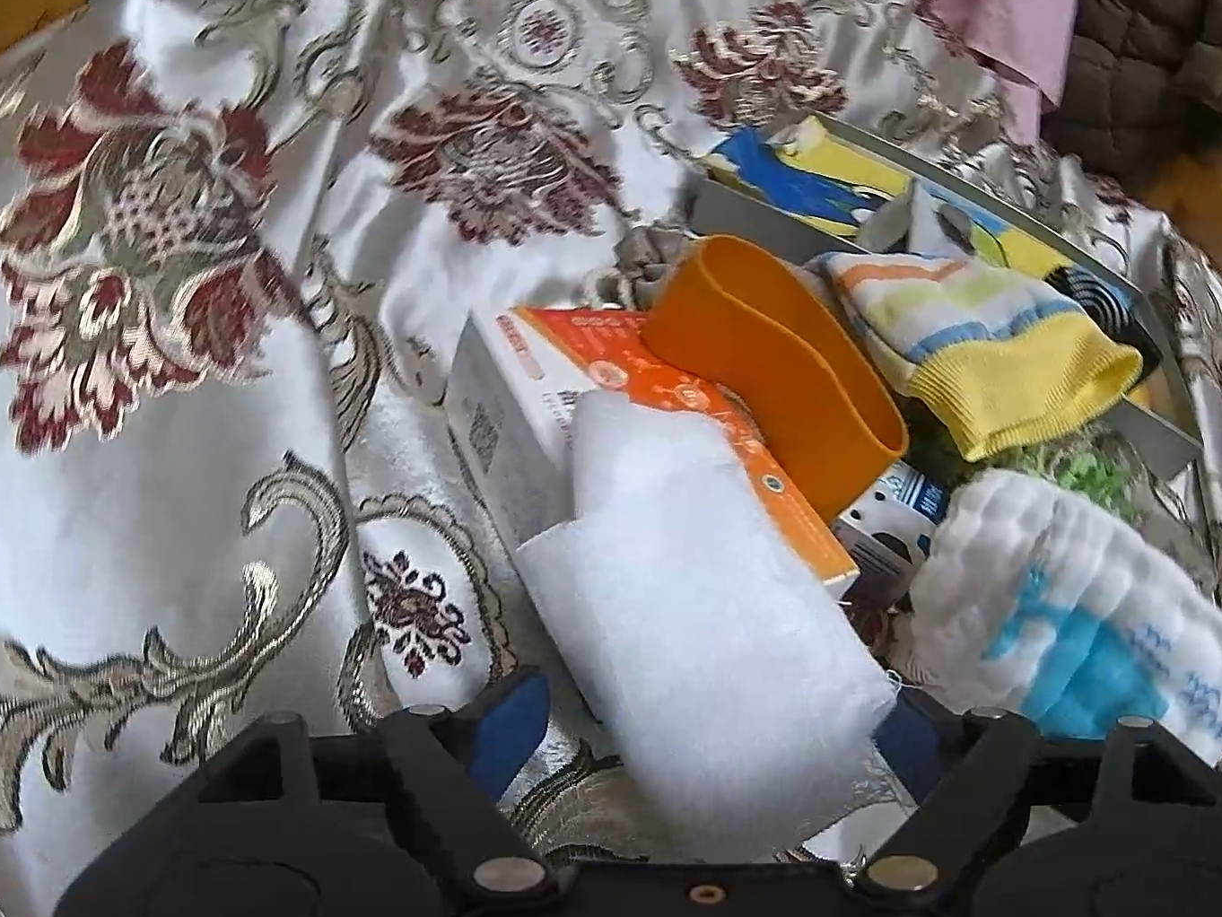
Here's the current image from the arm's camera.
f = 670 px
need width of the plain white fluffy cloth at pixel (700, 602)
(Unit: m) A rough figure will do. About 0.05 m
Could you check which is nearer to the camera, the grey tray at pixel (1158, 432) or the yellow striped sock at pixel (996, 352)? The yellow striped sock
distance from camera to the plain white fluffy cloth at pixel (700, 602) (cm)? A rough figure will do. About 13 cm
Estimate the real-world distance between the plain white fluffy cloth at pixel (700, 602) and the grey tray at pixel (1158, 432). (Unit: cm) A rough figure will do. About 35 cm
